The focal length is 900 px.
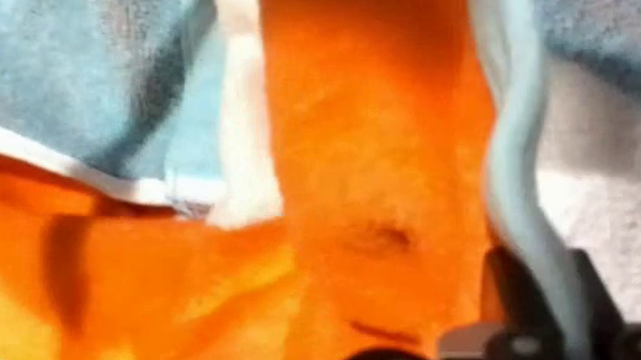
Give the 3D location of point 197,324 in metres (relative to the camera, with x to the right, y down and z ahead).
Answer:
(-0.033, 0.040, 0.248)

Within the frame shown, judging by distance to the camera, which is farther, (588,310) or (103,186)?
(103,186)

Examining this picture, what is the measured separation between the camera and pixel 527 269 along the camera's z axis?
154 mm

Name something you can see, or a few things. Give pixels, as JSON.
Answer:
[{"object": "striped towel", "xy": [377, 116]}]

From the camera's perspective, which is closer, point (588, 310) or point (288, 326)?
point (588, 310)

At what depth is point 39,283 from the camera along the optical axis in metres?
0.256

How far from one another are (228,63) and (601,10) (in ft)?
0.322

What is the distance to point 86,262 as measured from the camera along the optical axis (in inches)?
10.11

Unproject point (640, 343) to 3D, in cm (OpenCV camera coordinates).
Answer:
(4.7, 2.4, 12.8)

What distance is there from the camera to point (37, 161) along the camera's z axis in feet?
0.845

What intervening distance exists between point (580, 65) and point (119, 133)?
134 millimetres

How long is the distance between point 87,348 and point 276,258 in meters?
0.060

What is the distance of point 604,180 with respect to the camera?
0.736 feet

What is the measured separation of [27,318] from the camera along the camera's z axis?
0.836 ft

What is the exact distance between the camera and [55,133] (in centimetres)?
26.7

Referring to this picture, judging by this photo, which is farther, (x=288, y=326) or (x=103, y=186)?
(x=103, y=186)

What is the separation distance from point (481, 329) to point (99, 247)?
0.143 meters

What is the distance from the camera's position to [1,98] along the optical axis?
270 mm
